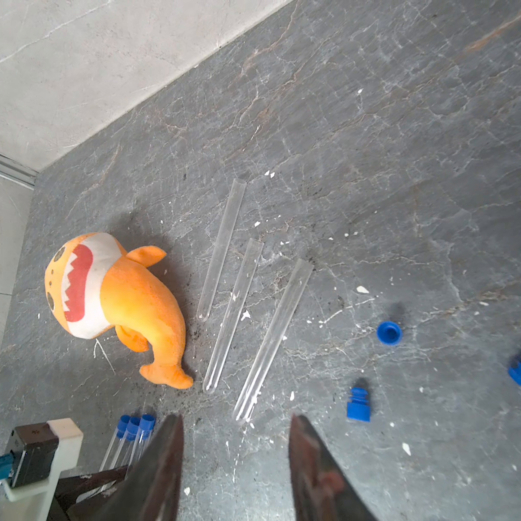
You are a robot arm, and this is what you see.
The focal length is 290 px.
In the direction the gripper is pointing, how far off is the orange shark plush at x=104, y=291? Tell me briefly. -> Roughly 20.1 centimetres ahead of the tips.
Left or right of the claw is the orange shark plush? Tell me briefly. -> Looks like left.
What side-to-side motion aligns the claw with the blue stopper at x=359, y=402? Tell me briefly. -> Estimate: 8.6 centimetres right.
How far to go forward till I'm level with the blue stopper at x=359, y=402? Tell me briefly. -> 8.4 centimetres or so.
